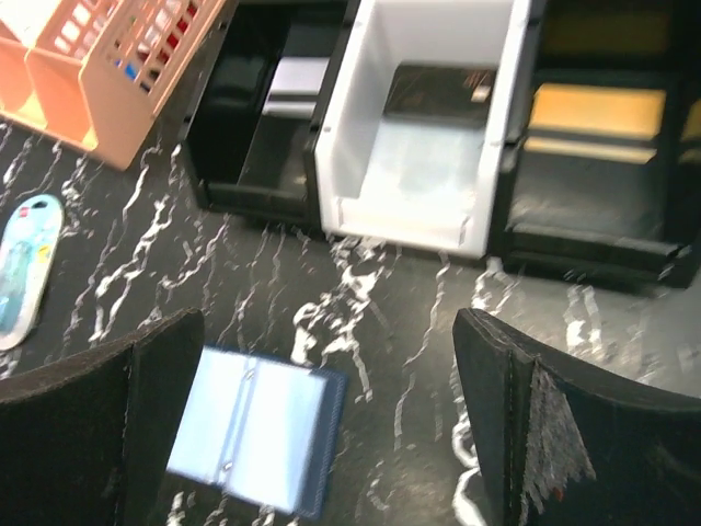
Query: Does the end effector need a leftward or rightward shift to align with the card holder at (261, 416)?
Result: I'd say left.
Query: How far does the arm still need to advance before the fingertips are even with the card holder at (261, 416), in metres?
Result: 0.039 metres along the approach axis.
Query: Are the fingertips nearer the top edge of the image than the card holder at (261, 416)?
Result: Yes.
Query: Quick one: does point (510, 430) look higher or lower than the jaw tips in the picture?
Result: Point (510, 430) is lower in the picture.
